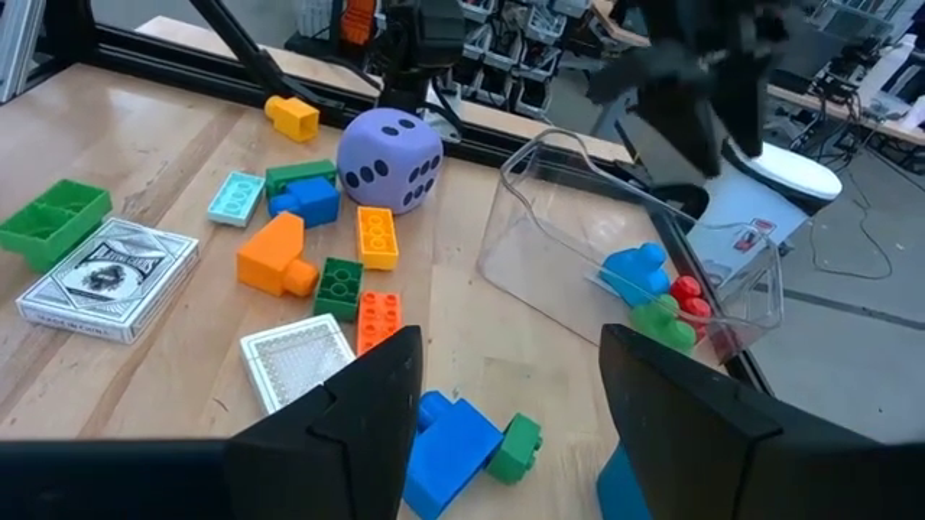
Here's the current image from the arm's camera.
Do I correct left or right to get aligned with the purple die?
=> Left
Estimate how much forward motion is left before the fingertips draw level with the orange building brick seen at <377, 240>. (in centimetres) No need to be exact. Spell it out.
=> Thirty centimetres
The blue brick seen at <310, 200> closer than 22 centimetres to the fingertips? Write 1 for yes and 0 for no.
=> 0
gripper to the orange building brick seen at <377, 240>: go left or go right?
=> Left
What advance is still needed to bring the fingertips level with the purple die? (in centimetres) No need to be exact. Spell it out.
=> Thirty-five centimetres
